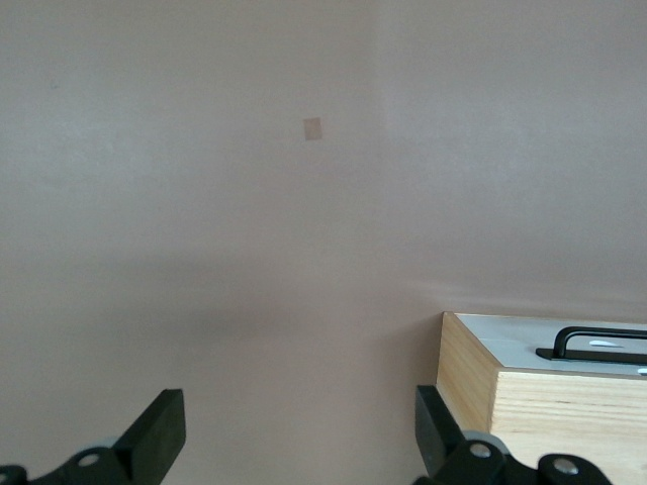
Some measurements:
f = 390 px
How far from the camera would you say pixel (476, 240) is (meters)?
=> 0.565 meters.
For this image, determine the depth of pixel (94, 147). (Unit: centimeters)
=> 55.9 centimeters.
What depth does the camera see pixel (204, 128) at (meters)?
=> 0.553 meters.
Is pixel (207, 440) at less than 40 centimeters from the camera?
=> Nope.
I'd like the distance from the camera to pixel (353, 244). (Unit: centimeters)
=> 56.9 centimeters.
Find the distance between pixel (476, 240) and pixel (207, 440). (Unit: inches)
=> 20.2 inches.
